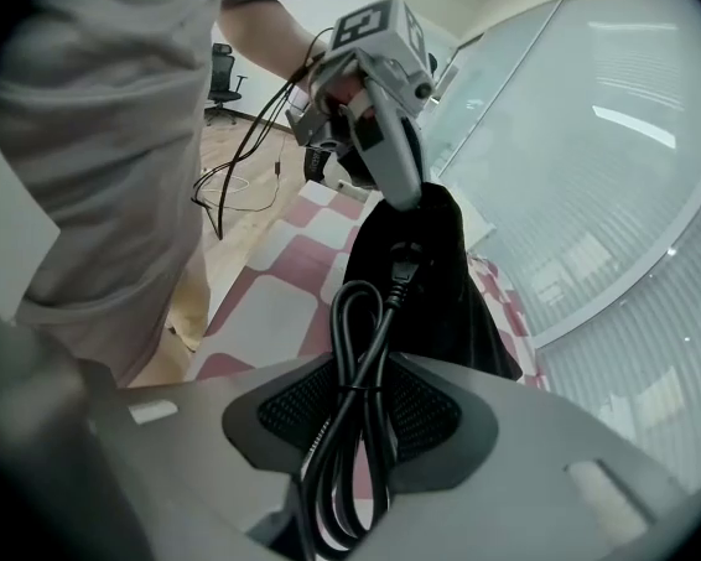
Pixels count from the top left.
pixel (533, 311) camera depth: 36.9 centimeters
depth reading for pixel (379, 95): 9.5 centimeters
pixel (503, 266) z distance from camera: 49.4 centimeters
